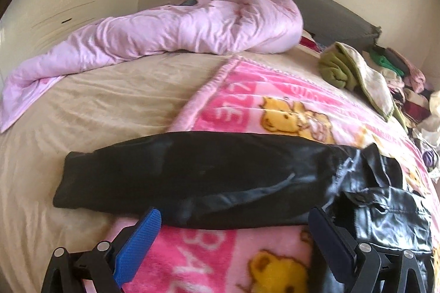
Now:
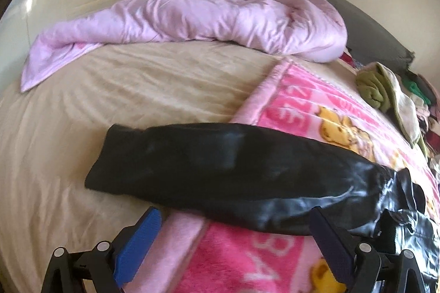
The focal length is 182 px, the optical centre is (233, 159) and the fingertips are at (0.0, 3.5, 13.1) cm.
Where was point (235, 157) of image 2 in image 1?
[163, 164]
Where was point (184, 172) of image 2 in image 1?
[120, 183]
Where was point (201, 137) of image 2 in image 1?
[133, 151]
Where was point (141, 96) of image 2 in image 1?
[94, 122]
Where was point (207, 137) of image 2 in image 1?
[138, 150]
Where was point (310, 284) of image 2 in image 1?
[250, 278]
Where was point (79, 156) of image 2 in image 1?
[49, 182]
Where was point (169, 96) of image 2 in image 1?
[116, 118]
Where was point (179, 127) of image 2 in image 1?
[118, 145]
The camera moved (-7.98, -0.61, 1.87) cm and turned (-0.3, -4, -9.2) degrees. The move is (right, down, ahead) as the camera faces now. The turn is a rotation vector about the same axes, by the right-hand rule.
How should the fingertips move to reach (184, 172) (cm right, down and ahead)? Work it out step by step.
Same point in image 1: (120, 183)
Lens distortion: too large to triangulate
Depth ≈ 18.3 cm
Right of the camera = (x - centre x) · depth / focal length = (184 - 233) · 18.3 / 182 = -4.9 cm
Down from the camera = (y - centre y) · depth / focal length = (172 - 159) · 18.3 / 182 = 1.3 cm
From the fingertips = (right, down, depth) - fingertips = (-4.9, 1.3, 18.3) - (0.0, 3.5, 13.1) = (-4.9, -2.2, 5.2) cm
Would closing now pinch that exact spot? no
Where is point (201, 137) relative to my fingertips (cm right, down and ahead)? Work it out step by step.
Same point in image 1: (133, 151)
Lens distortion: too large to triangulate
Depth ≈ 21.4 cm
Right of the camera = (x - centre x) · depth / focal length = (201 - 233) · 21.4 / 182 = -3.8 cm
Down from the camera = (y - centre y) · depth / focal length = (137 - 159) · 21.4 / 182 = -2.6 cm
From the fingertips = (right, down, depth) - fingertips = (-3.8, -2.6, 21.4) - (0.0, 3.5, 13.1) = (-3.8, -6.1, 8.3) cm
Would closing now pinch that exact spot? no
